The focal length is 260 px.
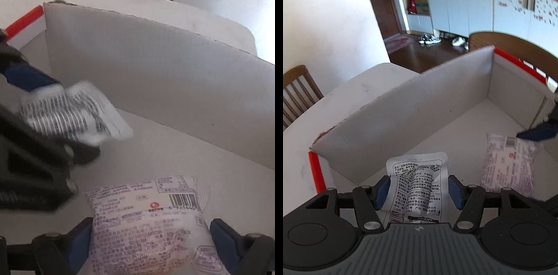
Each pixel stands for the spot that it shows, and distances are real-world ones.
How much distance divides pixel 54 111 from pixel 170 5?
0.365m

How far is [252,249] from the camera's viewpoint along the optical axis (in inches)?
3.03

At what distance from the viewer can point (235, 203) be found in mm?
219

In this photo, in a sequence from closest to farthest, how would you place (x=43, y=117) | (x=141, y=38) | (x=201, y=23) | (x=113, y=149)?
(x=43, y=117), (x=141, y=38), (x=113, y=149), (x=201, y=23)

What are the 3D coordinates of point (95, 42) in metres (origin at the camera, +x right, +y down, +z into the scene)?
(-0.038, -0.086, 0.222)

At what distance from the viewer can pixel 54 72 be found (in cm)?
27.0

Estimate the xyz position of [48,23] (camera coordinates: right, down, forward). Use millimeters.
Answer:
(-86, -110, 222)

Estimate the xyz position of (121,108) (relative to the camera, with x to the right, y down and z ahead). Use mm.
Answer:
(-17, -30, 276)

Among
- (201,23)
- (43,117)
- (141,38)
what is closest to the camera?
(43,117)

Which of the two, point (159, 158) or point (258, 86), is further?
point (159, 158)

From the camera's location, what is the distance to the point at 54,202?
0.111 metres

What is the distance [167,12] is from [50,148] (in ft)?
1.285

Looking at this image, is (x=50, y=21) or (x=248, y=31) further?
(x=248, y=31)

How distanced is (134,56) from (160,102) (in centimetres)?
5.3

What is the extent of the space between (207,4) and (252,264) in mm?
1177

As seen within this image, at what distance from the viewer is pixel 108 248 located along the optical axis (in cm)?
11.6

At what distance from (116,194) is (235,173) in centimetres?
14.6

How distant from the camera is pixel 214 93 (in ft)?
0.690

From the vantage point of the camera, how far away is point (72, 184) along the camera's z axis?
122 millimetres

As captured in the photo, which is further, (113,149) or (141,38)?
(113,149)

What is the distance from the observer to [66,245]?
0.093 metres

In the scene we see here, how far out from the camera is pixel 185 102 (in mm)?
232

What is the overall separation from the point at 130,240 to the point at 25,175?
57 millimetres
